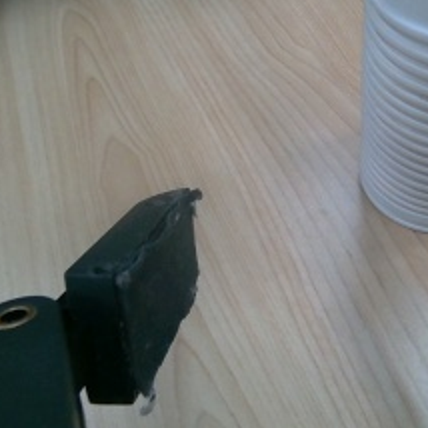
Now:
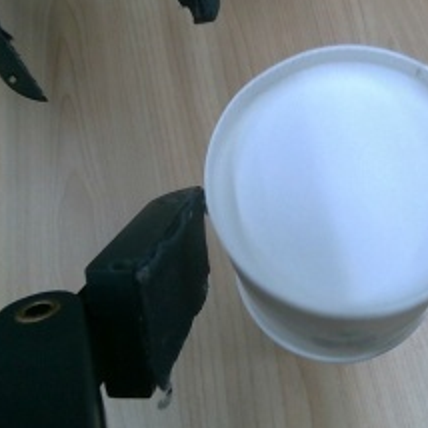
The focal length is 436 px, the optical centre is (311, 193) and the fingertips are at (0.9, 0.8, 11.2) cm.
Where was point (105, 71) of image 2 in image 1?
[127, 52]
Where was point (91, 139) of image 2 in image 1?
[125, 106]
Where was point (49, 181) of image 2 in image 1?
[84, 151]
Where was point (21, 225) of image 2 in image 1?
[58, 197]
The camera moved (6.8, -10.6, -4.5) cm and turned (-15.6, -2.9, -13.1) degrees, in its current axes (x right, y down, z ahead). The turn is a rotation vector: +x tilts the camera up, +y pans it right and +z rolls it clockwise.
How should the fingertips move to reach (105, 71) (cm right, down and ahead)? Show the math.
Match in image 1: (127, 52)
Lens distortion: small
Corrected for the turn = (127, 52) rotated by (15.6, 2.9, 13.1) degrees = (182, -134)
Disparity in y = -134 - 71 = -205 px
Pixels from centre = -134 - 193 = -327 px
Depth = (focal length * move down - pixels from centre * move ahead) / disparity = (436 * (-10.6) - (-327) * (-4.5)) / (-205) = (-4621.6 - 1471.5) / (-205) = -6093.1 / (-205) = 29.7 cm
Right of the camera ~ -14.2 cm
Down from the camera ~ -8.4 cm
From the fingertips = (right, down, depth) - fingertips = (-14.2, -8.4, 29.7) - (0.9, 0.8, 11.2) = (-15.1, -9.2, 18.5) cm
Would closing now pinch that exact spot? no
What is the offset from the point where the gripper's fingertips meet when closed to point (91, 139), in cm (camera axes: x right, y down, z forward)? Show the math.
Match in image 1: (125, 106)
Lens distortion: small
Corrected for the turn = (125, 106) rotated by (15.6, 2.9, 13.1) degrees = (172, -67)
Disparity in y = -67 - 139 = -206 px
Pixels from centre = -67 - 193 = -260 px
Depth = (focal length * move down - pixels from centre * move ahead) / disparity = (436 * (-10.6) - (-260) * (-4.5)) / (-206) = (-4621.6 - 1170) / (-206) = -5791.6 / (-206) = 28.1 cm
Right of the camera ~ -14.4 cm
Down from the camera ~ -3.5 cm
From the fingertips = (right, down, depth) - fingertips = (-14.4, -3.5, 28.1) - (0.9, 0.8, 11.2) = (-15.3, -4.3, 16.9) cm
Would closing now pinch that exact spot? no
